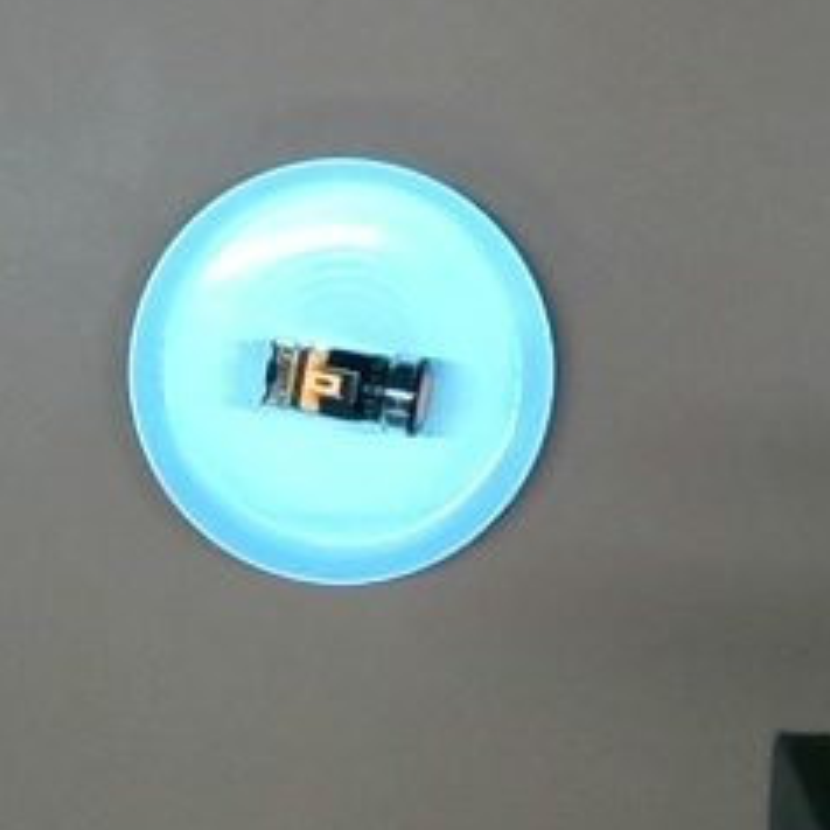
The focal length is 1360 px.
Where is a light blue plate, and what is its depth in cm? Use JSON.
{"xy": [348, 253], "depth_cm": 60.7}
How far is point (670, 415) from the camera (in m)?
0.607
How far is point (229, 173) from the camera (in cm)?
61.6
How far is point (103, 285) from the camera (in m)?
0.617
